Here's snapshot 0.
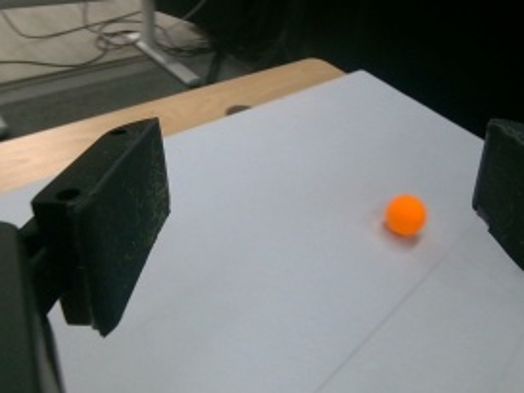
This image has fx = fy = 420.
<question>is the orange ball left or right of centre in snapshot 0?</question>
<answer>Right</answer>
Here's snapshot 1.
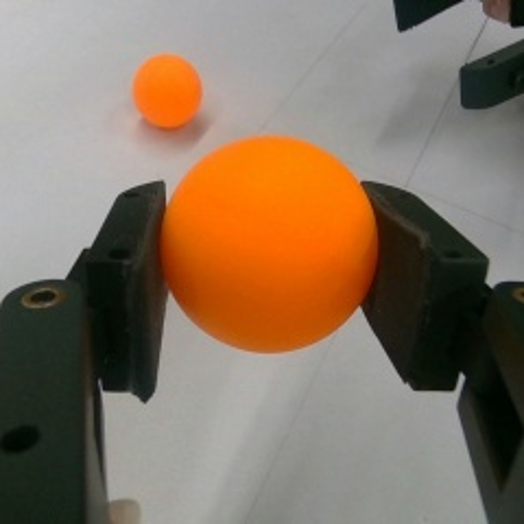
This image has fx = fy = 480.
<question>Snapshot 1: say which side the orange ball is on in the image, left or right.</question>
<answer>Left</answer>
